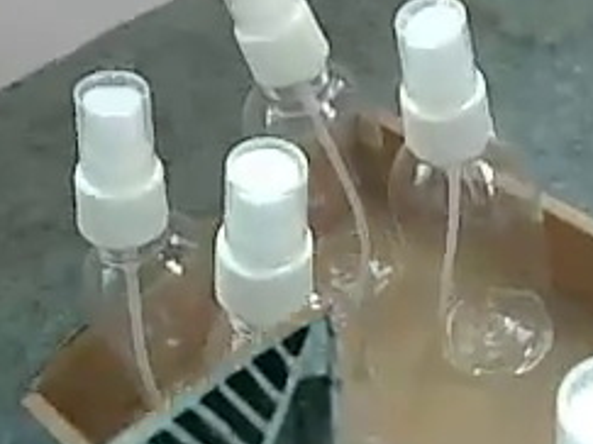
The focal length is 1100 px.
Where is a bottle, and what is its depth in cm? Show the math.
Location: (462, 198)
Endpoints: (388, 198), (526, 176)
Size in the image = √((526 - 388)² + (198 - 176)²) = 140 px
Real size ≈ 3.9 cm
Distance from the camera = focal length · real size / size in the image = 1100 · 3.9 / 140 = 30.6 cm
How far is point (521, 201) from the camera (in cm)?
31.5
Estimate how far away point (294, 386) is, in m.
0.119
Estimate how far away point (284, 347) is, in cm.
12.6
